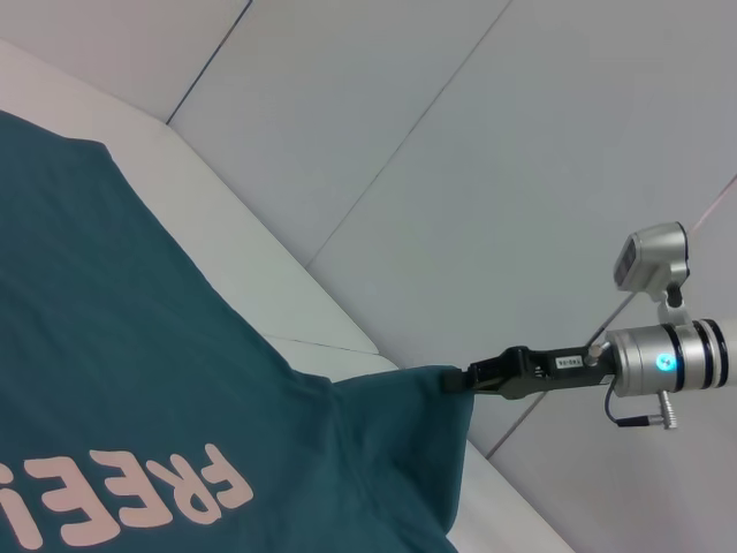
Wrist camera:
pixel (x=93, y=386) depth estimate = 43.5 centimetres
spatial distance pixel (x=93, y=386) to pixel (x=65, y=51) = 71.5 centimetres
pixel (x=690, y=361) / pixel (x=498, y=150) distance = 42.8 centimetres
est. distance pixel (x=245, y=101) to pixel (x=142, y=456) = 79.6 centimetres
